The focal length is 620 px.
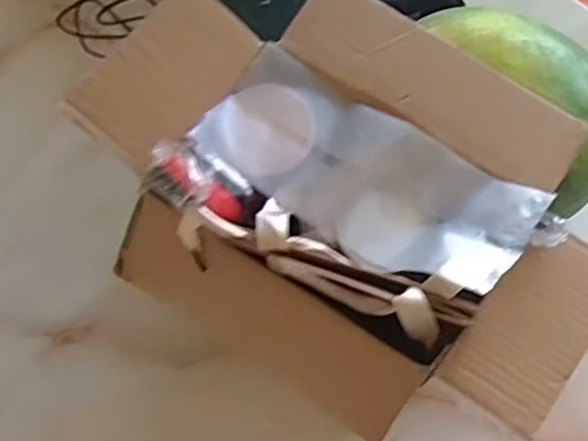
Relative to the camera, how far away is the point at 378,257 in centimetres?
45.6

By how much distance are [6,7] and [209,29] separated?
39.5 cm

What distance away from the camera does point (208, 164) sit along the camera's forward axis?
0.47 m

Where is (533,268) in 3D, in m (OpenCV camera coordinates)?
(0.175, 0.035, 0.430)

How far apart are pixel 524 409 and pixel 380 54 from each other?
29.2 cm

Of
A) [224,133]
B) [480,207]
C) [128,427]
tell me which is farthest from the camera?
[128,427]

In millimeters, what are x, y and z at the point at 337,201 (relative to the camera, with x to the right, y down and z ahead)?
(35, -14, 461)

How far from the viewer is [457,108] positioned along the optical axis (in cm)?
47.6

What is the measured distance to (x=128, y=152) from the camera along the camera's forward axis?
49.4cm

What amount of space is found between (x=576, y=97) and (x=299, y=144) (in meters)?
0.23

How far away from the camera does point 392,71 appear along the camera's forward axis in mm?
492

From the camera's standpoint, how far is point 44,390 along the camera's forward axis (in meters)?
0.66

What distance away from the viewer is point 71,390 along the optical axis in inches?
25.85

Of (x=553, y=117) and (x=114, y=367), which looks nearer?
(x=553, y=117)

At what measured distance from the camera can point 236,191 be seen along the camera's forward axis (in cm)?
47.7

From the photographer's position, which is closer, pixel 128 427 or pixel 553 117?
pixel 553 117

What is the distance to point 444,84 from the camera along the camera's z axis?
0.48 m

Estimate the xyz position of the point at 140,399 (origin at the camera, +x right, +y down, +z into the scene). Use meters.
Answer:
(-0.145, 0.177, 0.651)

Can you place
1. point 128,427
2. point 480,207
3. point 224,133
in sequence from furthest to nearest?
point 128,427, point 224,133, point 480,207

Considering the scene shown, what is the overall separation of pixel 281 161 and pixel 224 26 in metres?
0.12

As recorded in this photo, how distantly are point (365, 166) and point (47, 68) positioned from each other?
46.9 cm

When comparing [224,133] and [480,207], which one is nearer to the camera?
[480,207]

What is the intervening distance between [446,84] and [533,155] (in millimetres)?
88
